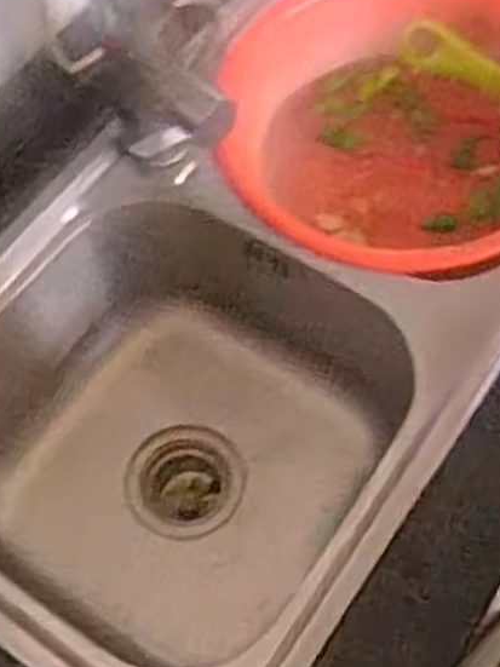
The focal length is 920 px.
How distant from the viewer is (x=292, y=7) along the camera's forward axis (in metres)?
0.91

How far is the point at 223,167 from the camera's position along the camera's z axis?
801mm

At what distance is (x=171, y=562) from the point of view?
2.728 ft

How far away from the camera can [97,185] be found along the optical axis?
80.6 cm

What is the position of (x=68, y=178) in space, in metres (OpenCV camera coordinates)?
(-0.159, -0.136, 0.807)

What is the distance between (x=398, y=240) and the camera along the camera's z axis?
0.87 m

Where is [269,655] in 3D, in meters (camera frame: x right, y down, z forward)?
(0.013, 0.214, 0.612)

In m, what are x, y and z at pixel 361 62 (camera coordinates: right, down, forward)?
(0.111, -0.271, 0.922)

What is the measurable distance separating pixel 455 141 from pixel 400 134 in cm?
5.4

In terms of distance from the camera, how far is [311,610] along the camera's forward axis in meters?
0.62

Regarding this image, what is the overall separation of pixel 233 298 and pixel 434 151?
0.24 metres

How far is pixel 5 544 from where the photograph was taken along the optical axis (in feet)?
2.57

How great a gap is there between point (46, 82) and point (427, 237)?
1.229ft

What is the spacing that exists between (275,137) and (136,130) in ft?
0.47

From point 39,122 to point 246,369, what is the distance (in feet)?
0.97

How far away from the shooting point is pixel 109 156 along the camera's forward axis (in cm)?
81.5

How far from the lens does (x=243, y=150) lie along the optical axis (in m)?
0.85
